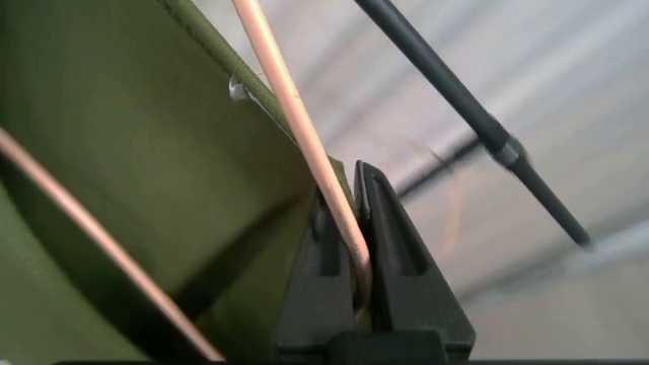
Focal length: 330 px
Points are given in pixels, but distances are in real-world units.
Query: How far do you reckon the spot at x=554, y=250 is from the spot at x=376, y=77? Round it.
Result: About 107 cm.
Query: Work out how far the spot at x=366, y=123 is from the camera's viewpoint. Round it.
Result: About 111 cm.
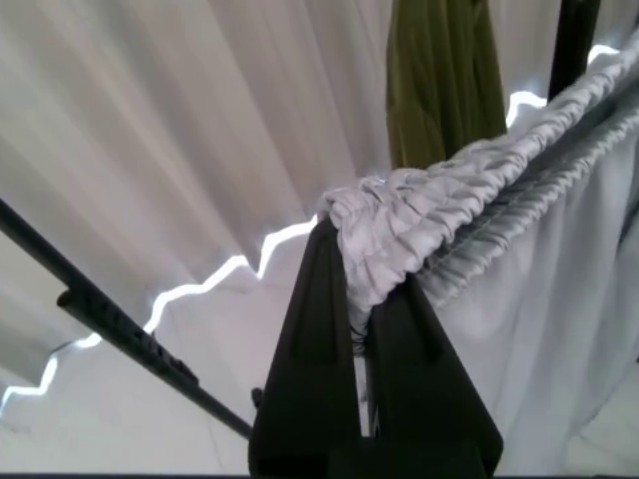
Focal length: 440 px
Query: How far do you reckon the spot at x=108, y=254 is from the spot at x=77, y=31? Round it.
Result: About 58 cm.
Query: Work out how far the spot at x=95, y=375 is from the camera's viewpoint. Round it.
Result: About 128 cm.
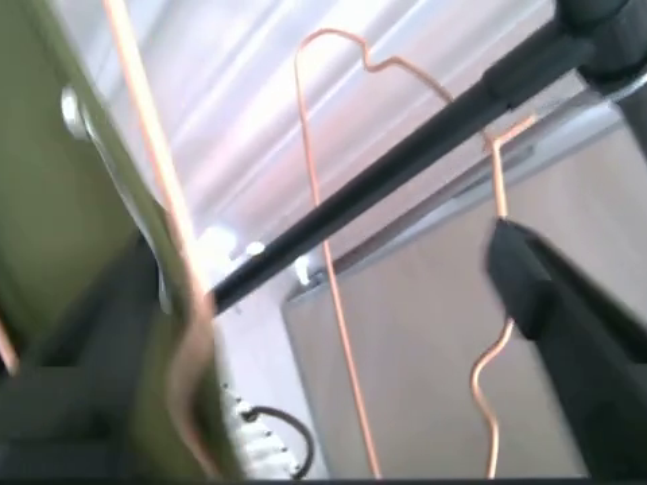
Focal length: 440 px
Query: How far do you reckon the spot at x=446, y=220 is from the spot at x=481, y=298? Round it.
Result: About 26 cm.
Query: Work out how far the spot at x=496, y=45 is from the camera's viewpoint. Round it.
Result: About 105 cm.
